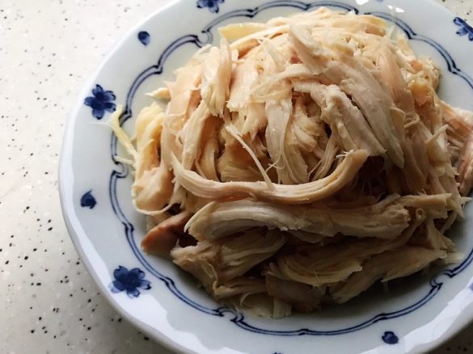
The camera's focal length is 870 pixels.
From where the picture was taken, the browned chicken piece at (167, 235) is about thirty-nine centimetres away.
The food on plate at (303, 164) and the browned chicken piece at (167, 235) are seven centimetres apart.
From the spot at pixel (208, 106) to the spot at pixel (398, 189) it is nine centimetres.
The camera is separated from the food on plate by thirty-eight centimetres.
The Euclidean distance from the spot at pixel (37, 159) to the spot at pixel (237, 124) measures thirteen centimetres.
In camera coordinates, the spot at pixel (208, 106) has a depth of thirty-nine centimetres.
